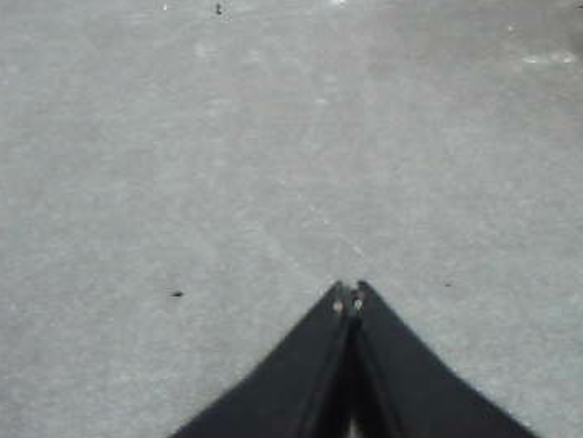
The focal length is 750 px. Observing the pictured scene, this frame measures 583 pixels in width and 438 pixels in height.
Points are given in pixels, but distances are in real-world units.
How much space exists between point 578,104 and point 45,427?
0.924 ft

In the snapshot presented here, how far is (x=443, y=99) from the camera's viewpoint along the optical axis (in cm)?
37.5

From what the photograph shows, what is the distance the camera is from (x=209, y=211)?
312 mm

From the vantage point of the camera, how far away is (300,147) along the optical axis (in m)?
0.35

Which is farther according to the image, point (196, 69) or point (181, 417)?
point (196, 69)

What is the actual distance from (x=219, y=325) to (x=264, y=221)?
0.183 ft

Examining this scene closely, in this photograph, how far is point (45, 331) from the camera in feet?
0.88

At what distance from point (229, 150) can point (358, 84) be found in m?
0.09

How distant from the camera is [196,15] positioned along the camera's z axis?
1.498 feet

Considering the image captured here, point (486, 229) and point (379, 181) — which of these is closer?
point (486, 229)

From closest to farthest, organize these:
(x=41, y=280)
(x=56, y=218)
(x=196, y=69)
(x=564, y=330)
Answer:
(x=564, y=330) < (x=41, y=280) < (x=56, y=218) < (x=196, y=69)

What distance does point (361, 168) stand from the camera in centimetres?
33.3

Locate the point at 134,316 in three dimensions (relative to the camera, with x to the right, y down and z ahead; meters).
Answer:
(-0.055, 0.034, 0.271)

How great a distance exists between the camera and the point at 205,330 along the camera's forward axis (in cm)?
26.5

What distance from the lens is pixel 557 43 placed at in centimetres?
41.9

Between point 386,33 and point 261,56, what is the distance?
78 millimetres

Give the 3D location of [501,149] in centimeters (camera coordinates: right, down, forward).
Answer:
(9.8, -3.2, 34.1)

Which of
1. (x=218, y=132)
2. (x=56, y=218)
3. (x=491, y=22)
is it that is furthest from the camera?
(x=491, y=22)

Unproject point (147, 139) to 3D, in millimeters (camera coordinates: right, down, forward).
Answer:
(-67, -38, 354)

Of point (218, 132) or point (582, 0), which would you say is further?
point (582, 0)

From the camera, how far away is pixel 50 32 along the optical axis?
44.2 centimetres

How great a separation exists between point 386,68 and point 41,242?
20.0 centimetres
